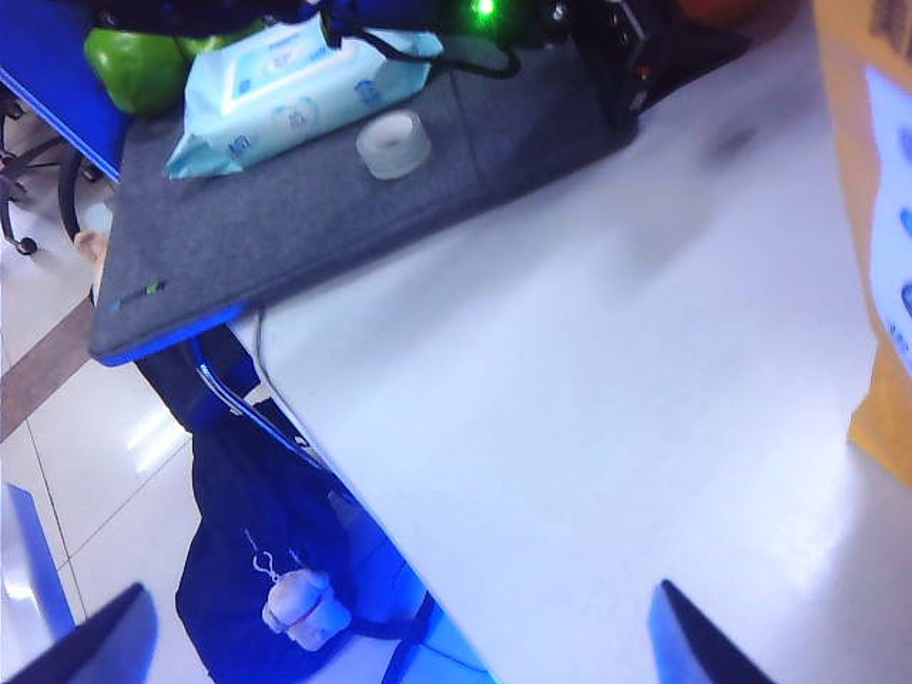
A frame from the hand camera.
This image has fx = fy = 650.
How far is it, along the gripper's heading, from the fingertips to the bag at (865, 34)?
1.8 inches
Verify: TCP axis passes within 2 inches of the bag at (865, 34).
no
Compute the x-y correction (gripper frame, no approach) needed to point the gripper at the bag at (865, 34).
right: 2.7 inches, up: 2.8 inches
